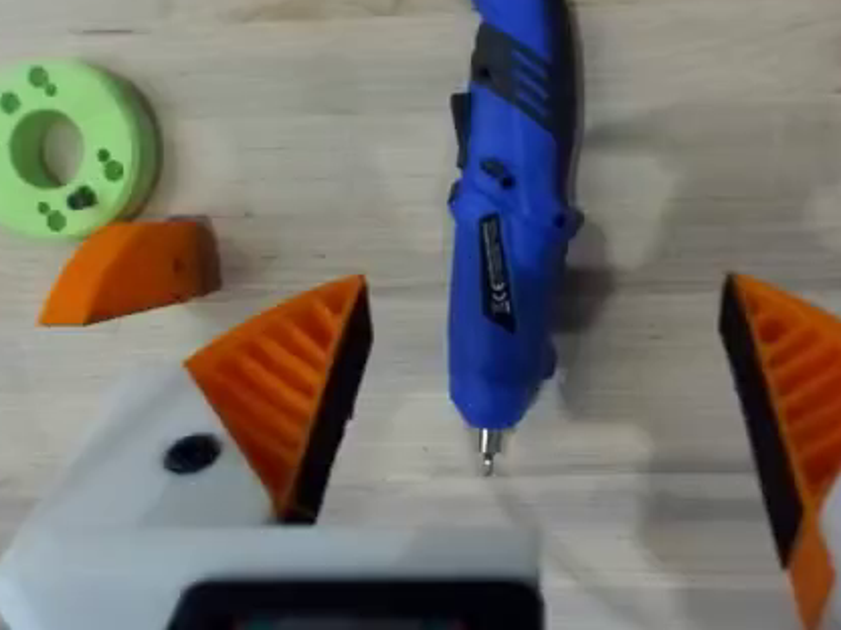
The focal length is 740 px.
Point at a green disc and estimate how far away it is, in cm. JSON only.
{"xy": [45, 91], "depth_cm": 35.1}
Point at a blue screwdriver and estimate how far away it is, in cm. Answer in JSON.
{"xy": [516, 118], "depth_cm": 31.7}
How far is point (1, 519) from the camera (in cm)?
39.2
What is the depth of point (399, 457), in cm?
37.1
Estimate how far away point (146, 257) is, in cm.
32.3
